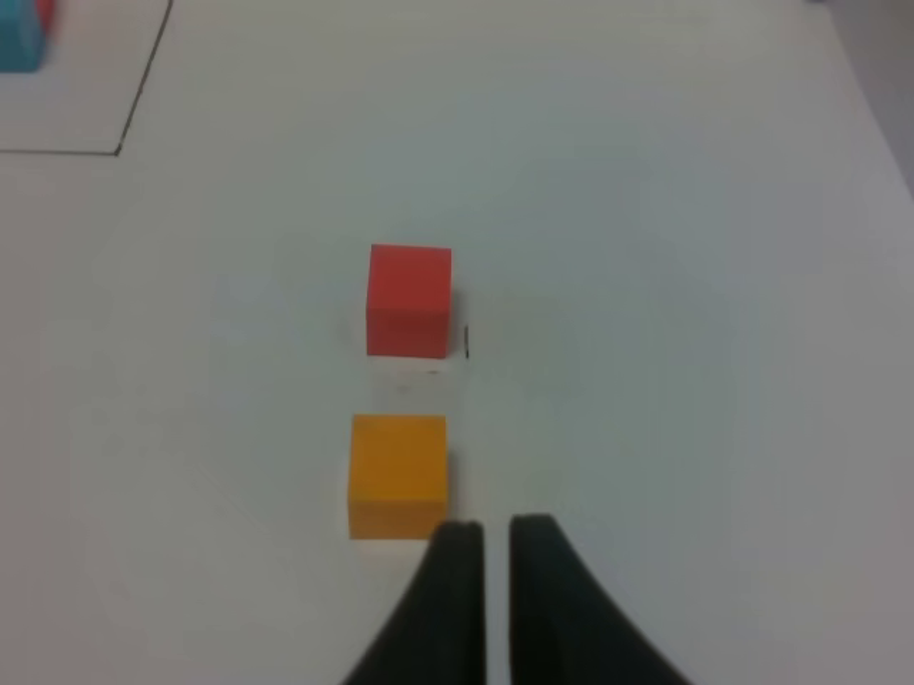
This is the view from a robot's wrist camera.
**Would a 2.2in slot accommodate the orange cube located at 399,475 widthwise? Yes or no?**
yes

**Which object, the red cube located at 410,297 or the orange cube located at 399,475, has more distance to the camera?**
Farther: the red cube

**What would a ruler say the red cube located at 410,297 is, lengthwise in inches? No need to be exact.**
Maybe 2in.

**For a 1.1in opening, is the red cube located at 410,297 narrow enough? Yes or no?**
no

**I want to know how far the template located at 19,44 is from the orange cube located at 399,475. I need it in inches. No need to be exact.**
approx 15in

